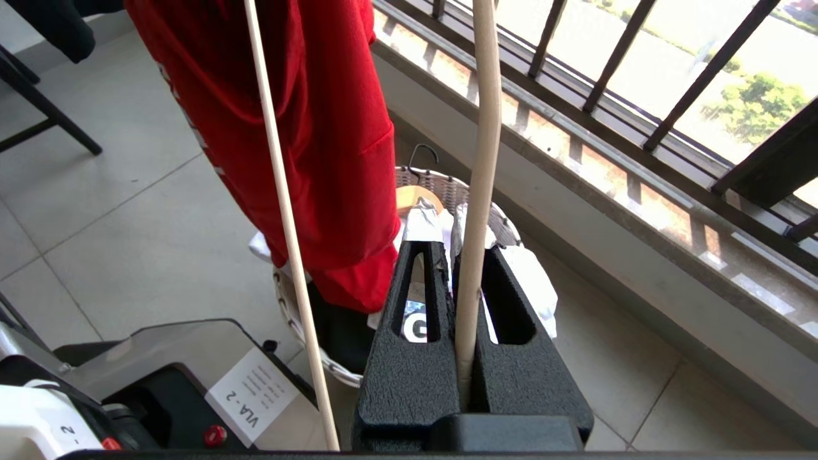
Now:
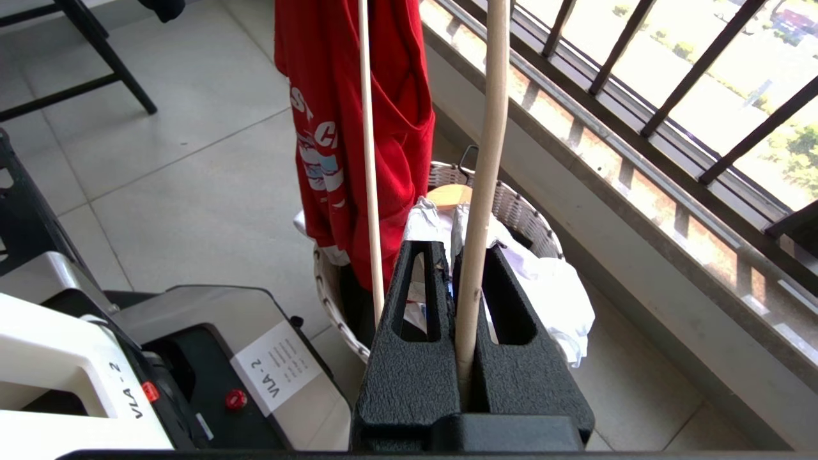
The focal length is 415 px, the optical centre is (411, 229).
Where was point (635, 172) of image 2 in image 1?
[584, 148]
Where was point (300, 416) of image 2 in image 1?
[282, 441]
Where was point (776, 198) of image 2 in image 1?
[718, 154]
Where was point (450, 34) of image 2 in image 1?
[387, 34]
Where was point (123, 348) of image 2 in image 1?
[77, 407]
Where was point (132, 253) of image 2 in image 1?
[95, 301]
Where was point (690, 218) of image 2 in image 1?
[641, 186]
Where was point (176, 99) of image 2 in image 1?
[120, 136]
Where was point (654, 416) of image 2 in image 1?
[637, 380]
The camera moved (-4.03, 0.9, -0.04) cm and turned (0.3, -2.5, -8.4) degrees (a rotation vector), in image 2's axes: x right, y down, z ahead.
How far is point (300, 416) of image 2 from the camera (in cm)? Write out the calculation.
Same point in image 1: (282, 441)
Lens distortion: small
Corrected for the turn = (282, 441) rotated by (-0.3, 2.5, 8.4) degrees = (272, 421)
Disparity in x = 272 - 300 = -28 px
Pixels from centre = 272 - 411 = -139 px
Depth = (focal length · move right - pixels from centre · move ahead) / disparity = (415 · (-4.03) - (-139) · (-0.04)) / (-28) = (-1672.45 - 5.56) / (-28) = -1678.01 / (-28) = 59.9 cm
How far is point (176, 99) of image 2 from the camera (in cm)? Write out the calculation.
Same point in image 1: (120, 136)
Lens distortion: small
Corrected for the turn = (120, 136) rotated by (-0.3, 2.5, 8.4) degrees = (162, 102)
Disparity in x = 162 - 176 = -14 px
Pixels from centre = 162 - 411 = -249 px
Depth = (focal length · move right - pixels from centre · move ahead) / disparity = (415 · (-4.03) - (-249) · (-0.04)) / (-14) = (-1672.45 - 9.96) / (-14) = -1682.41 / (-14) = 120.2 cm
